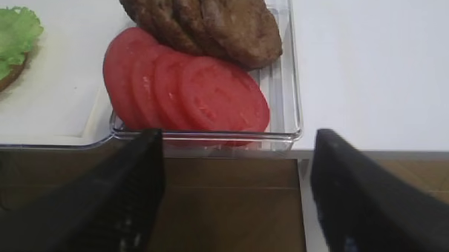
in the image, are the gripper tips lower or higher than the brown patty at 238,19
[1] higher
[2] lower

2

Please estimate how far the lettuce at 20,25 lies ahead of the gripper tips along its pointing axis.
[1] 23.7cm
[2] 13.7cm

1

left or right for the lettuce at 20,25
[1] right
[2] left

2

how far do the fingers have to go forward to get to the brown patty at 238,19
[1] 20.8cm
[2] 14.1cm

1

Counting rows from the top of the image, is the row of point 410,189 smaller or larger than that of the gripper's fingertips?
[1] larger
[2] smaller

1

